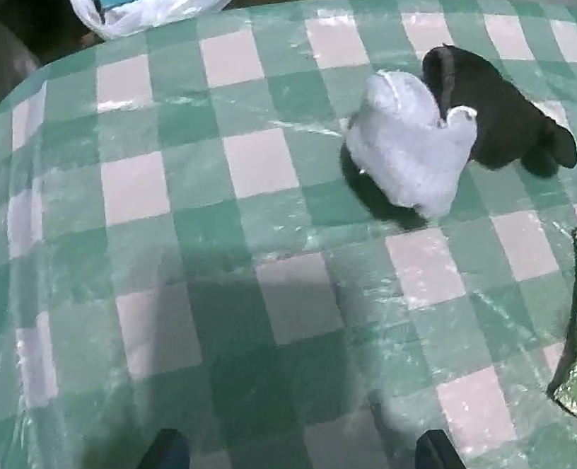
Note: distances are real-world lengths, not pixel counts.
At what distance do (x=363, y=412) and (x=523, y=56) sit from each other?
0.247 m

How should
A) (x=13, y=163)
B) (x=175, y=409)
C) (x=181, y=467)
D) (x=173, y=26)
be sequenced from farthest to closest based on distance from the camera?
1. (x=173, y=26)
2. (x=13, y=163)
3. (x=175, y=409)
4. (x=181, y=467)

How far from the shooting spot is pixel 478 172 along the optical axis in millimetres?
214

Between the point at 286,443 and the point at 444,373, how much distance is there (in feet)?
0.239

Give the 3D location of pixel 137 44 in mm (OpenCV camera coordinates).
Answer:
(-87, -115, 227)

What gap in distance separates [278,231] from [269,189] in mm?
22

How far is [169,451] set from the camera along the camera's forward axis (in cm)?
9.3

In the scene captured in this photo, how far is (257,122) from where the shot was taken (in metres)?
0.215

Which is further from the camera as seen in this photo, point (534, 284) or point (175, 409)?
point (534, 284)

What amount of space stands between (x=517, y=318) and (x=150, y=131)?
0.653 feet

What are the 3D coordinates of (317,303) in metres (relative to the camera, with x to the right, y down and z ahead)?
(0.012, 0.029, 0.179)

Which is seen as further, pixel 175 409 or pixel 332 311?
pixel 332 311

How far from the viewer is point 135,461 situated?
0.140m

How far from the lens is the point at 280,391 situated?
0.529 ft

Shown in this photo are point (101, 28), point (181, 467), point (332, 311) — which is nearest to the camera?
point (181, 467)

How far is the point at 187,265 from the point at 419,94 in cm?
12.1

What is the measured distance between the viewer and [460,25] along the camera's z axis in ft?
0.798

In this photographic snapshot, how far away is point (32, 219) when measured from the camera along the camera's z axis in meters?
0.179

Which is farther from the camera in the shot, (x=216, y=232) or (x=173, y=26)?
(x=173, y=26)

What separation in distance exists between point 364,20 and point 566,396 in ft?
0.763

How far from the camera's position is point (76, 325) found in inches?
6.26

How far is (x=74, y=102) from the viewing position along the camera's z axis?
21.0cm

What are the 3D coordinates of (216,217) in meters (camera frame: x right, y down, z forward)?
(-0.032, -0.008, 0.192)
